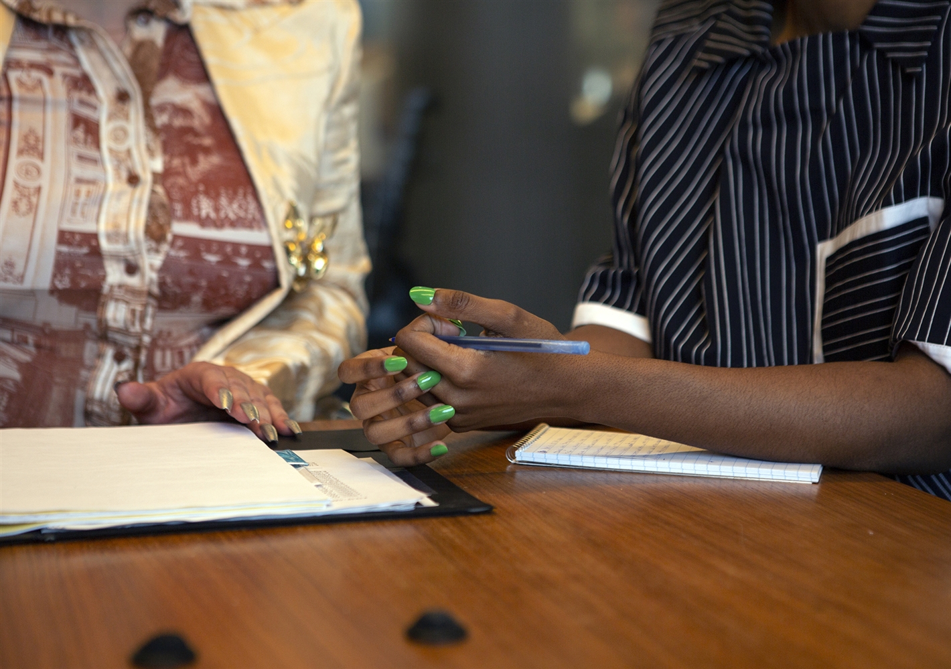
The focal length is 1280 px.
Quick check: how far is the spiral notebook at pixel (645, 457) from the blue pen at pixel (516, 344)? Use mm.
I get 144 mm.
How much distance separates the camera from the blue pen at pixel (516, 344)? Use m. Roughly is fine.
Depth: 0.77 m.
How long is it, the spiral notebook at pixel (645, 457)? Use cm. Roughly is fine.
About 21 cm, I think.
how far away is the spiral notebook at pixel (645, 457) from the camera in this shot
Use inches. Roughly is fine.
Depth: 34 in.
